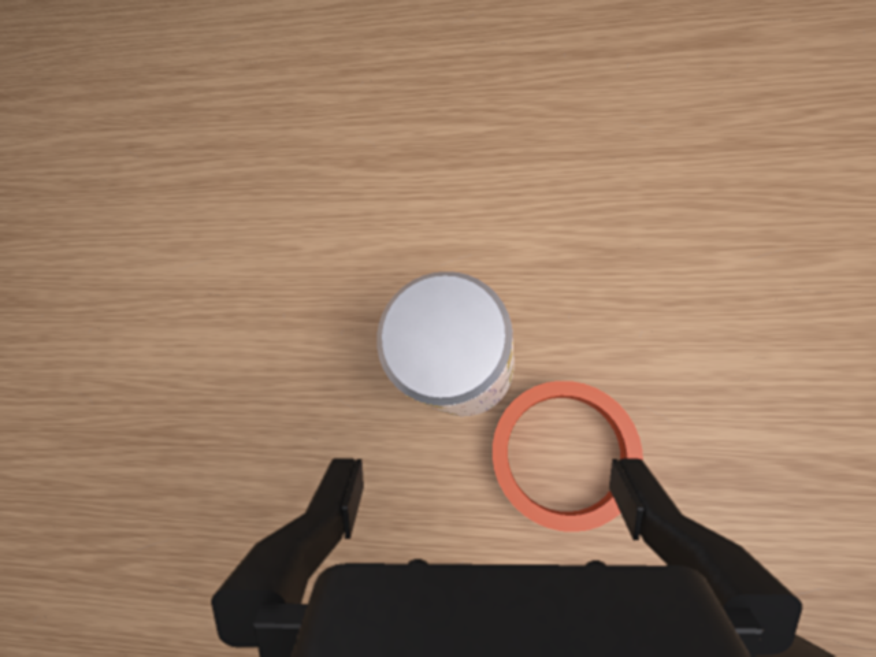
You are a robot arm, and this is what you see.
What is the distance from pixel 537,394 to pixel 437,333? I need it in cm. 10.5
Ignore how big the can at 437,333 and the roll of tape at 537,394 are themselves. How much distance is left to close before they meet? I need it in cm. 0.8
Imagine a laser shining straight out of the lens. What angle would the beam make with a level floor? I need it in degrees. 75
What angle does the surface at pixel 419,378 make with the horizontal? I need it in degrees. 0
